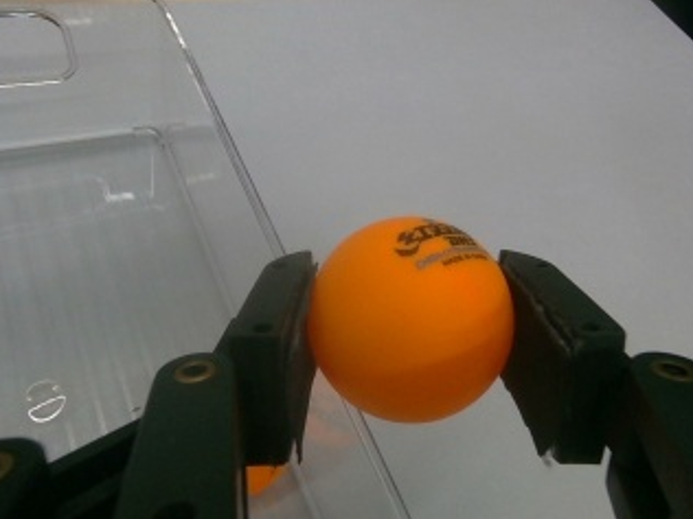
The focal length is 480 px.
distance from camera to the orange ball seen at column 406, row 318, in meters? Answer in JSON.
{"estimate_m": 0.068}
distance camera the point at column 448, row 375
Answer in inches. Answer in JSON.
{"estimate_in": 2.9}
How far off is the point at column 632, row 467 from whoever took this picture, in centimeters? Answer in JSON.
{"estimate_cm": 6.5}
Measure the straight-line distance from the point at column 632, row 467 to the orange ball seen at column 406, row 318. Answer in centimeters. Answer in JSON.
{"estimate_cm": 3.8}
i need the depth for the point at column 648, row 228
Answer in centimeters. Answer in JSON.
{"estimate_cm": 32.3}
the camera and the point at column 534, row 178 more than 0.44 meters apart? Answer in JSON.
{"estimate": false}
